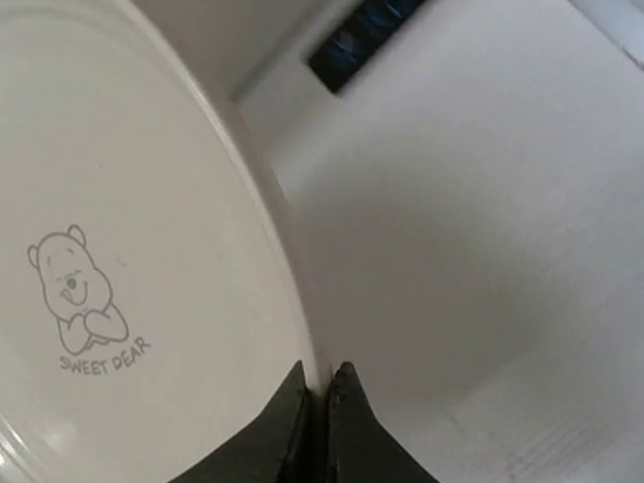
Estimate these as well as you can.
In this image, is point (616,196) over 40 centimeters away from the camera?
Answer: No.
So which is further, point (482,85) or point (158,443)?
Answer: Point (482,85).
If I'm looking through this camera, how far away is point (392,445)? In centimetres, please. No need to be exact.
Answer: 9 centimeters.
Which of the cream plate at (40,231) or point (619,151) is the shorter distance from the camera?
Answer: The cream plate at (40,231).
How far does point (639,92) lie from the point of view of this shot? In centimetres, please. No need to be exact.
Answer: 29 centimeters.
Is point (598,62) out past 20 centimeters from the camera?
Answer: Yes.
